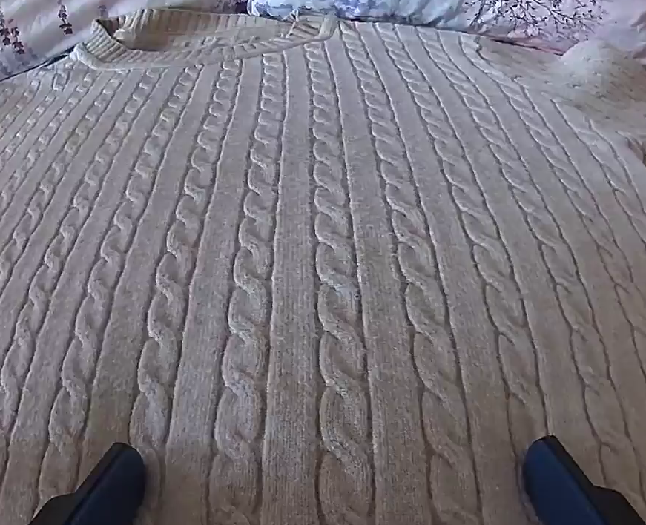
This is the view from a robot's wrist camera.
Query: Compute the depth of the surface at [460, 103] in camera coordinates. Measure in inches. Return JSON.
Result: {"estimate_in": 9.6}
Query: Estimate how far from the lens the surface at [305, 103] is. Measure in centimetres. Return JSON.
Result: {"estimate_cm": 24.7}
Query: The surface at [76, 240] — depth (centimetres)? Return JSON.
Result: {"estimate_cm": 18.3}
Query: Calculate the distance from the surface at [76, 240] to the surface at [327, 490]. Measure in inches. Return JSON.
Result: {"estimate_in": 6.0}
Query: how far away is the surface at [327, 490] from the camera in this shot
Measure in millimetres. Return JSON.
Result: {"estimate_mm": 111}
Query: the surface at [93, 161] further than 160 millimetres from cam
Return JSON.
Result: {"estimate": true}
